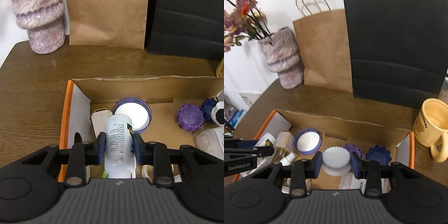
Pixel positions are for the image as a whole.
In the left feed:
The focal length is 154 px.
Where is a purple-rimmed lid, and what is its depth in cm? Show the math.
Location: (142, 113)
Edge pixels: (120, 100), (148, 124)
Span in pixels = √((148 − 120)² + (124 − 100)²) = 37 px
Actual span ≈ 6.8 cm
Distance from the camera = focal length × actual span ÷ span in pixels = 154 × 6.8 ÷ 37 = 28.3 cm
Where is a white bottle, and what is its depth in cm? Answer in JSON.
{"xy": [118, 137], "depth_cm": 13.9}
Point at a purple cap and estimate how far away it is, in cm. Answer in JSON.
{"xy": [189, 117], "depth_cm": 26.3}
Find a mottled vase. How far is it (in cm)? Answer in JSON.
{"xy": [38, 8], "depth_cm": 26.3}
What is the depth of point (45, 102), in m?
0.29
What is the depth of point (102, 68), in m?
0.35
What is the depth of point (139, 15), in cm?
33.5
